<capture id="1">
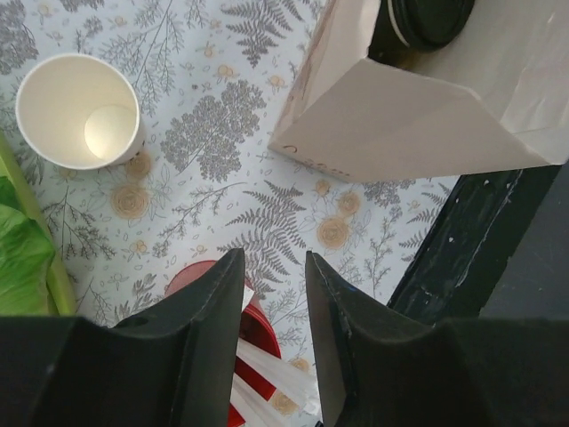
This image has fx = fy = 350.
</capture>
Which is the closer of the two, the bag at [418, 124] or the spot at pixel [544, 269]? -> The closer one is the bag at [418, 124].
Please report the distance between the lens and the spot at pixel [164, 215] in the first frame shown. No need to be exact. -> It's 390 millimeters away.
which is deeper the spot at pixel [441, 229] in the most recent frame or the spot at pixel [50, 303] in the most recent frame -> Farther: the spot at pixel [441, 229] in the most recent frame
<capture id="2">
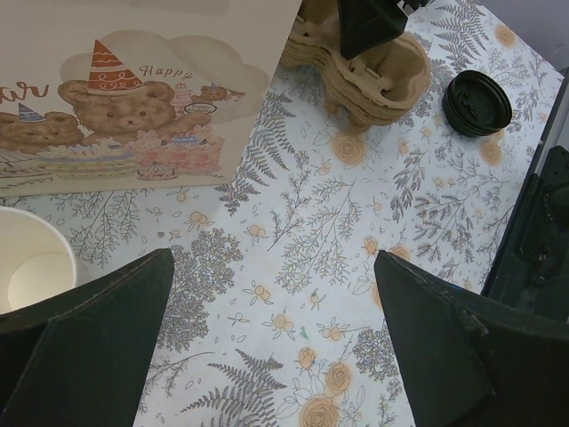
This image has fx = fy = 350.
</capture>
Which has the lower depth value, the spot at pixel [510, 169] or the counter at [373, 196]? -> The counter at [373, 196] is closest.
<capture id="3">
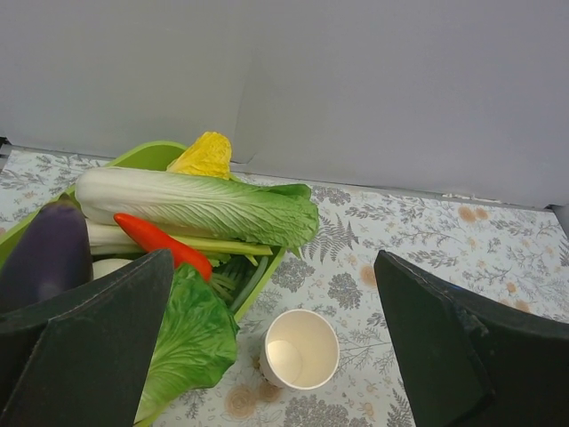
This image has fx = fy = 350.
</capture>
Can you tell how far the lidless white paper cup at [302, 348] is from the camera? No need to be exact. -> Looks like 481 millimeters.
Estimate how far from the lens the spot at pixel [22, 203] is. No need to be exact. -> The camera is 518 millimeters from the spot at pixel [22, 203].
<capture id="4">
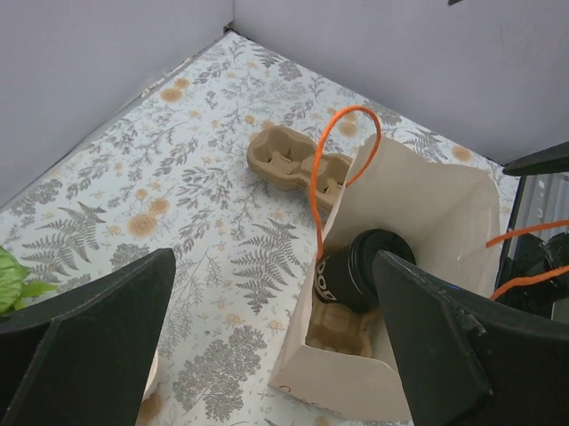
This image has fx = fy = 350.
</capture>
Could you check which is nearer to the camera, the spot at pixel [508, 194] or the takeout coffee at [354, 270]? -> The takeout coffee at [354, 270] is nearer the lens.
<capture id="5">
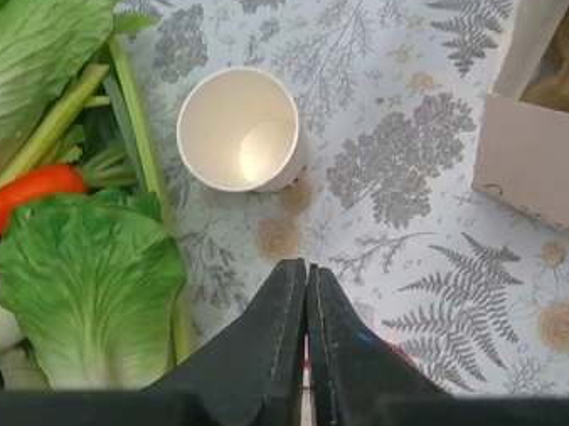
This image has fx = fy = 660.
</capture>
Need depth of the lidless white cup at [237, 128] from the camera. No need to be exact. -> The camera is 548 millimeters from the lidless white cup at [237, 128].
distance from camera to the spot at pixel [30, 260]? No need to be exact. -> The camera is 427 millimeters from the spot at pixel [30, 260].
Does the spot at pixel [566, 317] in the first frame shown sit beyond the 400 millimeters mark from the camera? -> Yes.
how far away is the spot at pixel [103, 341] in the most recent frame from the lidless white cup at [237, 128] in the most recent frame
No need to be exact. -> Looks like 207 millimeters.
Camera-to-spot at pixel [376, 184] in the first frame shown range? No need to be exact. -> Close to 436 millimeters.
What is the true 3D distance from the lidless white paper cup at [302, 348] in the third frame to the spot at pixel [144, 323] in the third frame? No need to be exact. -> I'd say 398 millimeters.
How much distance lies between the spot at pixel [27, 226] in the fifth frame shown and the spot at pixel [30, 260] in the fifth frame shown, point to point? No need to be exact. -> Best guess: 22 millimeters.
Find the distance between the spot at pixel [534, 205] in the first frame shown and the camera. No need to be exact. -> Somewhere near 485 millimeters.
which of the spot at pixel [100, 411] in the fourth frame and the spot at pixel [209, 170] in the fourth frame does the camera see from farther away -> Looks like the spot at pixel [209, 170] in the fourth frame.
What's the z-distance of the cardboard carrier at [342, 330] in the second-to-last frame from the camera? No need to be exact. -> That's 448 millimeters.
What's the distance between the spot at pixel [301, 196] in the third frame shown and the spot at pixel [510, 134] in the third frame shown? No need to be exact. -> About 421 millimeters apart.
